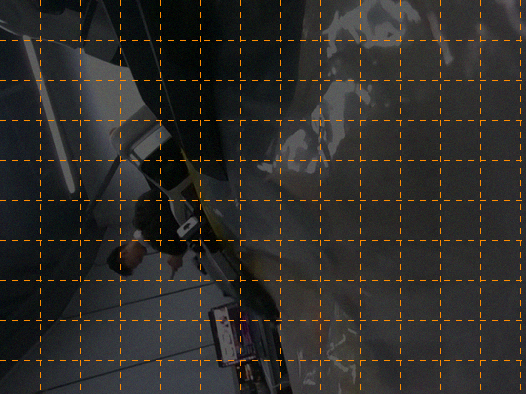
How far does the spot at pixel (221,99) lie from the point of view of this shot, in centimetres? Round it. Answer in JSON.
{"result_cm": 7}

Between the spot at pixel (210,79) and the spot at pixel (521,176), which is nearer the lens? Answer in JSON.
{"result": "spot at pixel (210,79)"}

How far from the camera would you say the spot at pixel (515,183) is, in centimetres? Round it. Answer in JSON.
{"result_cm": 12}

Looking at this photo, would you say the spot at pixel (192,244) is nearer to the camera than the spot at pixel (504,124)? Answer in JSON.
{"result": false}

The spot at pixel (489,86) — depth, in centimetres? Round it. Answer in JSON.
{"result_cm": 10}

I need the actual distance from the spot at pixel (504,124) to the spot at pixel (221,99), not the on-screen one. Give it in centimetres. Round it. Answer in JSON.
{"result_cm": 10}

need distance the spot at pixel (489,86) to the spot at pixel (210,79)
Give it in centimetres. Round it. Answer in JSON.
{"result_cm": 9}

